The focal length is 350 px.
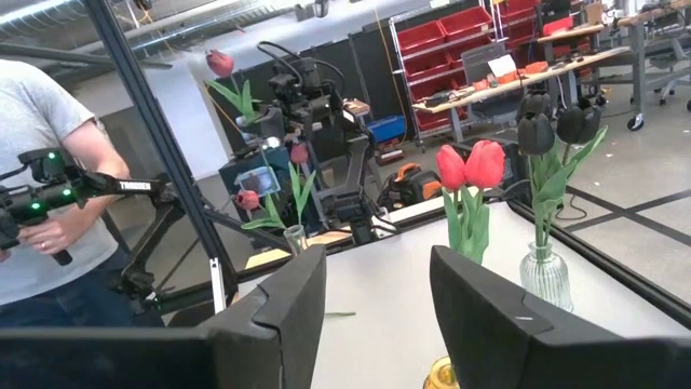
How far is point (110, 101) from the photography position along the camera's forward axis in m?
4.817

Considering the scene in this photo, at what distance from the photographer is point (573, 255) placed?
0.619 m

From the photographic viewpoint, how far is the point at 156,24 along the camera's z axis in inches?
173.83

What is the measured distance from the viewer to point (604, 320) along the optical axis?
478 millimetres

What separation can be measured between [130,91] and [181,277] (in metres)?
2.922

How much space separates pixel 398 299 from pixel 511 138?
208.8 centimetres

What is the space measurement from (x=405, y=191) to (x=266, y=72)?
3.305 m

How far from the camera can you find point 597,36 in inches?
129.15

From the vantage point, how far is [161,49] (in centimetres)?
488.3

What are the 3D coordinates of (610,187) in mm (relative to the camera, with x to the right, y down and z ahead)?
(1841, -65, 2418)

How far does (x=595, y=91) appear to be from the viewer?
417.4 cm

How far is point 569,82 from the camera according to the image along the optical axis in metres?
3.296

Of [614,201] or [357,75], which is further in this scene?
[357,75]

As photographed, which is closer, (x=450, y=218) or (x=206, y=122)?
(x=450, y=218)

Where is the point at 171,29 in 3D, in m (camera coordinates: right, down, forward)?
(-2.353, -2.235, 4.640)

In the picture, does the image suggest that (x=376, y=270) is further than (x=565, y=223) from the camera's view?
No

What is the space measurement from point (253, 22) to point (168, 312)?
15.712 ft

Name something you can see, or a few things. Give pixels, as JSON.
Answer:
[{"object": "controller", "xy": [44, 216]}]
